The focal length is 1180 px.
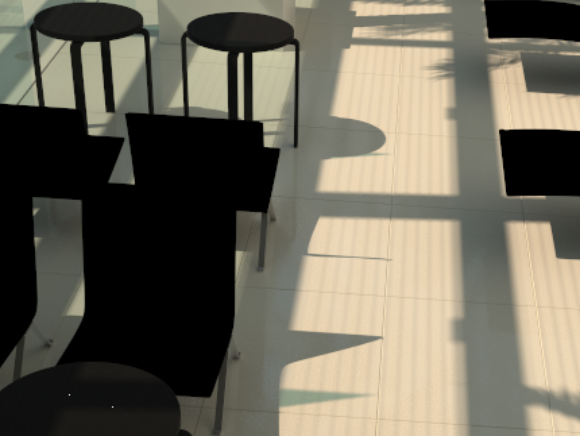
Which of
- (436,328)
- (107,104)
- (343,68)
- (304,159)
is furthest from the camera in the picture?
(343,68)

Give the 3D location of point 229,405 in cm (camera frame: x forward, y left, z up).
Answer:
(546, 28, -87)

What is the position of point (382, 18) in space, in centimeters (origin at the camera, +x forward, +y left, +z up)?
(1068, -82, 172)

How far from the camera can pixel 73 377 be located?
430cm

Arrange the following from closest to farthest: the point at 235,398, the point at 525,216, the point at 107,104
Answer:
the point at 235,398
the point at 525,216
the point at 107,104

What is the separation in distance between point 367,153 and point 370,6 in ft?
10.6

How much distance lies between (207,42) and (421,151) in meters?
1.62

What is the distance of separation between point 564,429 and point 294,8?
6098 mm

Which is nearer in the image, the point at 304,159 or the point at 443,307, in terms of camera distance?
the point at 443,307

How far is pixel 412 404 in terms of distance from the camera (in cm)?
549

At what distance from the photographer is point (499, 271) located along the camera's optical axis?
6657 millimetres

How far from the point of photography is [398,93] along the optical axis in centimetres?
910

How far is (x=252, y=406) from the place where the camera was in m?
5.45

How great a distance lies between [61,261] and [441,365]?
2.25m

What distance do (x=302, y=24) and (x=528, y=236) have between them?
158 inches

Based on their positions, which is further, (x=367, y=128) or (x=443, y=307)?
(x=367, y=128)

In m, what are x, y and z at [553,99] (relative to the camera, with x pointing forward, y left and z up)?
(9.07, -2.01, 0.89)

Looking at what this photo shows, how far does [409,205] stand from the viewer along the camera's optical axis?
7.40 m

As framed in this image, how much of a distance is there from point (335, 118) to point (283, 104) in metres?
0.43

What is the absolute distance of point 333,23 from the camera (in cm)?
1050

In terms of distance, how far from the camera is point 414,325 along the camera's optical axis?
612cm

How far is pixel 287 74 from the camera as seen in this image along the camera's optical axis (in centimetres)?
936
